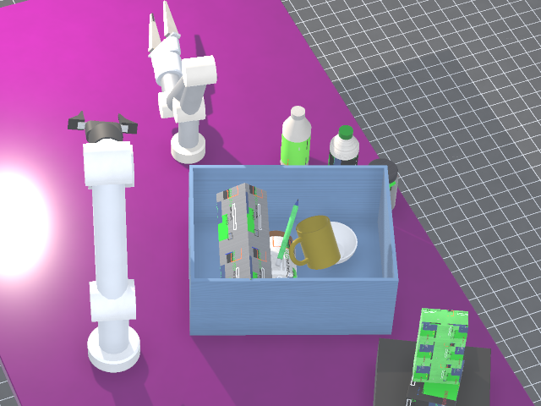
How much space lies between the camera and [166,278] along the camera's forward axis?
4245 millimetres

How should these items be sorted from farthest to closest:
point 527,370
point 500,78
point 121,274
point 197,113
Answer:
point 500,78
point 527,370
point 197,113
point 121,274

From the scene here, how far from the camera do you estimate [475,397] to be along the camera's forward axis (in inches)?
156.57

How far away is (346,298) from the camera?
408.1 cm

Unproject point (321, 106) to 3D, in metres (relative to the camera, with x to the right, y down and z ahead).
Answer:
(0.112, -0.209, 4.579)

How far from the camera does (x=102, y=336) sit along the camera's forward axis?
4040 mm

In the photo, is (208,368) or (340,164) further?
(340,164)

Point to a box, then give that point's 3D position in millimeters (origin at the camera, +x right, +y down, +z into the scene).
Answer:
(440, 346), at (314, 264, 3867)

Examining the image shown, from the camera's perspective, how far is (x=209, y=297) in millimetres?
4064

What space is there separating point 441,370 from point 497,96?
175.0 cm

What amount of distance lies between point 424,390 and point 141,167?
2.840 feet

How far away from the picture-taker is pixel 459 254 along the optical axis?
17.003ft

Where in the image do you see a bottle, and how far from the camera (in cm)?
(296, 138), 436.8 cm

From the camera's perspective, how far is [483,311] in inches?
199.45

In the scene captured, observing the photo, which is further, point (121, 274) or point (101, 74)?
point (101, 74)

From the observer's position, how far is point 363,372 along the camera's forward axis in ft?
13.482

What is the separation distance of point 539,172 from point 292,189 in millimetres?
1273

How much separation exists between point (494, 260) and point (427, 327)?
4.511 feet

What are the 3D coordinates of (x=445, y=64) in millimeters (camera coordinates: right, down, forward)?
(467, -370, 5616)
